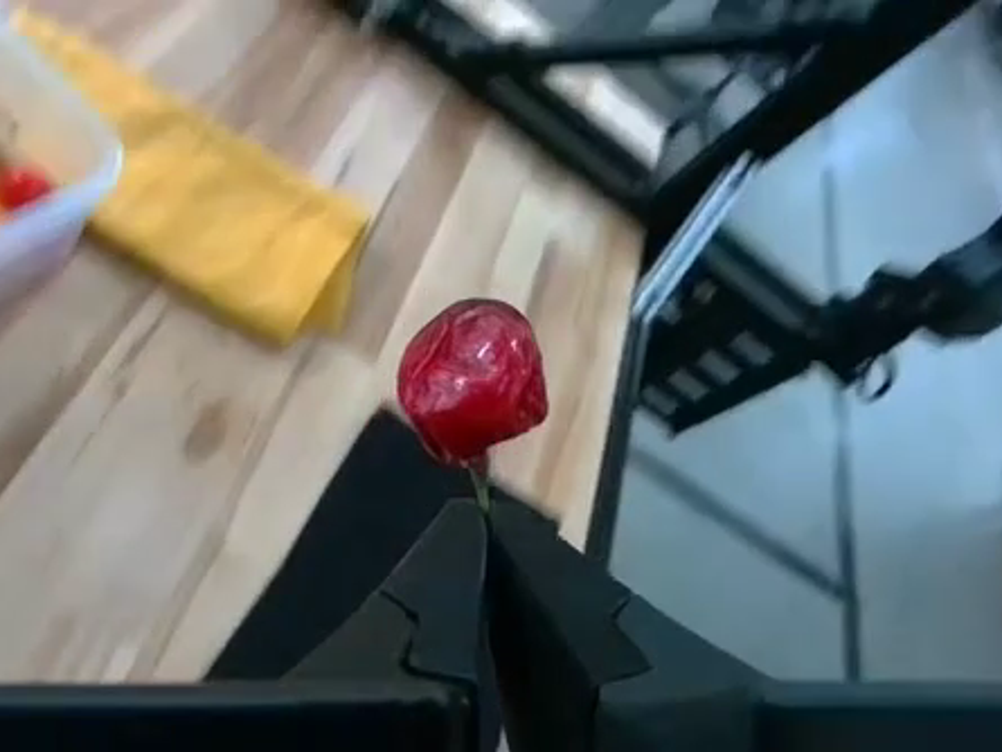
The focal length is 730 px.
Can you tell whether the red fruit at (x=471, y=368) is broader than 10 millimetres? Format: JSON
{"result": true}

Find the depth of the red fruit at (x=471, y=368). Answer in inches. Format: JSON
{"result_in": 4.0}

